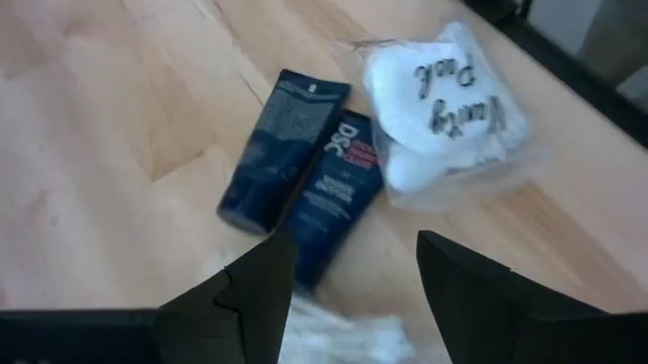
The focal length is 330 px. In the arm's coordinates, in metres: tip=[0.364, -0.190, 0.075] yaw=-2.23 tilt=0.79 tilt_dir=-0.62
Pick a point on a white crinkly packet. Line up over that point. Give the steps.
White crinkly packet: pixel (445, 112)
Where the gripper would land: (353, 274)
Offset right in the image ≈ 0.048 m
Offset up in the image ≈ 0.072 m
Image right, in the arm's axes = (cos(yaw), sin(yaw)) = (cos(-2.23), sin(-2.23)) = (-0.612, -0.790)
Image up, in the arm's axes = (-sin(yaw), cos(yaw)) = (0.790, -0.612)
Move = offset right * image right + offset up * image up = 0.048 * (-0.612, -0.790) + 0.072 * (0.790, -0.612) = (0.028, -0.082) m
Target = tip + move = (0.364, -0.190) + (0.028, -0.082) = (0.392, -0.272) m
Distance to move = sqrt(0.028^2 + (-0.082)^2) = 0.087 m
Lined up to begin with (within 0.02 m)? 0.087 >= 0.02, so no
